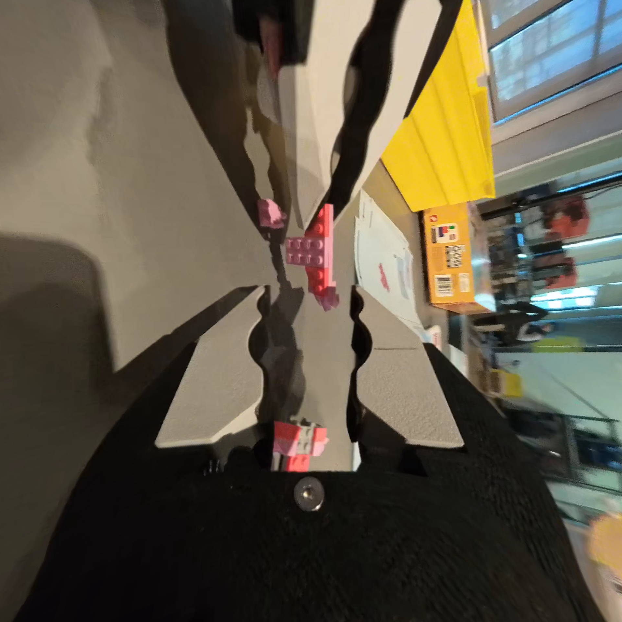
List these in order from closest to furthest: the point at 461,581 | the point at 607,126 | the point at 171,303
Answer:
the point at 461,581, the point at 171,303, the point at 607,126

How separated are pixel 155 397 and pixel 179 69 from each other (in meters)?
0.162

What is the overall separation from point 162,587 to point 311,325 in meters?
0.159

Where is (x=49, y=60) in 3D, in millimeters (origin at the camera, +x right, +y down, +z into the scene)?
(-95, -92, 96)

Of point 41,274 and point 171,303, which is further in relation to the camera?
point 171,303

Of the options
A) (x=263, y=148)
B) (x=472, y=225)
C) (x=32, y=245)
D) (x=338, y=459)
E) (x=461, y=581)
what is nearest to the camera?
(x=461, y=581)

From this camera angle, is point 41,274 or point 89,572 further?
point 41,274

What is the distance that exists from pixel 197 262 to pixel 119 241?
0.033 m

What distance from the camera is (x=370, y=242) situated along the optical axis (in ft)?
0.916

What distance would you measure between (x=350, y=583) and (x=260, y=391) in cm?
4.5

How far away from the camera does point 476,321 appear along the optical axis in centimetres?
349.1

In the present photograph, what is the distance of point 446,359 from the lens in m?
0.086

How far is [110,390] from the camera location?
101 millimetres

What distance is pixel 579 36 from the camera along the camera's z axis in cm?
206.5

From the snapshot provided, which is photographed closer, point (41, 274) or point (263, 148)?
point (41, 274)

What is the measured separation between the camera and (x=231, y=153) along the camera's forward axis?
154mm

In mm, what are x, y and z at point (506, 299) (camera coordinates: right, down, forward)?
(2983, -189, 3994)

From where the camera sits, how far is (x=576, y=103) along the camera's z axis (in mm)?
2409

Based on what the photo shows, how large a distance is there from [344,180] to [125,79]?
0.105m

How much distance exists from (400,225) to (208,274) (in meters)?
0.296

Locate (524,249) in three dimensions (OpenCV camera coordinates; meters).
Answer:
(2.892, -0.837, 3.536)

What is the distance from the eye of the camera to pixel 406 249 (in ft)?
1.178

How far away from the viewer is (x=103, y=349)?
0.330 feet
